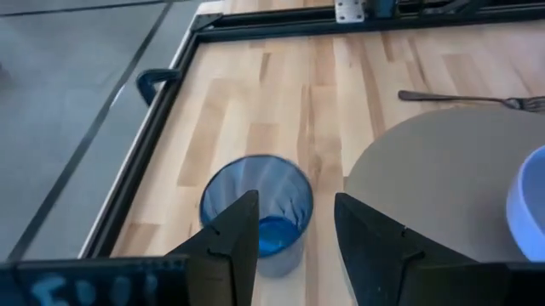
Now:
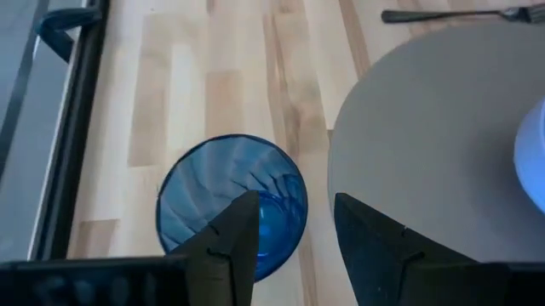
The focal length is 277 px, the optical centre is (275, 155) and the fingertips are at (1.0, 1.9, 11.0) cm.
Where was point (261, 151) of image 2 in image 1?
[286, 174]
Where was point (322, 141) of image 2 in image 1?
[337, 185]
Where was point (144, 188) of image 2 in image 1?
[186, 202]
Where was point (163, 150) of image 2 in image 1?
[206, 176]
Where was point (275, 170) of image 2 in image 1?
[294, 195]
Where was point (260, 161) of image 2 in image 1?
[283, 186]
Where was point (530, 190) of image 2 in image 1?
[517, 237]
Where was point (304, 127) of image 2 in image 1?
[324, 173]
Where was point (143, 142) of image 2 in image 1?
[192, 169]
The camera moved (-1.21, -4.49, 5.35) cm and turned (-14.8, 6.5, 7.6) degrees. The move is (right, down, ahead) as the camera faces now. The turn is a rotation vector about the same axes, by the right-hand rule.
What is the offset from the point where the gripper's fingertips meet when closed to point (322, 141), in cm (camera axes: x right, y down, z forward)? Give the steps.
In image 1: (337, 185)
Lens distortion: small
With the camera's turn undone = (337, 185) rotated by (14.8, -6.5, -7.6) degrees = (304, 107)
Disparity in y = 107 - 141 = -34 px
Pixels from centre = 107 - 155 = -48 px
Depth = (focal length * move down - pixels from centre * move ahead) / disparity = (277 * (-4.49) - (-48) * 5.35) / (-34) = (-1243.73 - (-256.8)) / (-34) = -986.93 / (-34) = 29.0 cm
Right of the camera = (x - centre x) * depth / focal length = (322 - 275) * 29.0 / 277 = 4.9 cm
Down from the camera = (y - centre y) * depth / focal length = (141 - 155) * 29.0 / 277 = -1.5 cm
From the fingertips = (right, down, depth) - fingertips = (4.9, -1.5, 29.0) - (1.0, 1.9, 11.0) = (3.9, -3.4, 18.0) cm
Between the fingers? no
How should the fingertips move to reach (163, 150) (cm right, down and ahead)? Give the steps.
In image 1: (206, 176)
Lens distortion: small
With the camera's turn undone = (206, 176) rotated by (14.8, -6.5, -7.6) degrees = (169, 115)
Disparity in y = 115 - 150 = -35 px
Pixels from centre = 115 - 155 = -40 px
Depth = (focal length * move down - pixels from centre * move ahead) / disparity = (277 * (-4.49) - (-40) * 5.35) / (-35) = (-1243.73 - (-214)) / (-35) = -1029.73 / (-35) = 29.4 cm
Right of the camera = (x - centre x) * depth / focal length = (163 - 275) * 29.4 / 277 = -11.9 cm
Down from the camera = (y - centre y) * depth / focal length = (150 - 155) * 29.4 / 277 = -0.5 cm
From the fingertips = (right, down, depth) - fingertips = (-11.9, -0.5, 29.4) - (1.0, 1.9, 11.0) = (-12.9, -2.4, 18.4) cm
Between the fingers? no
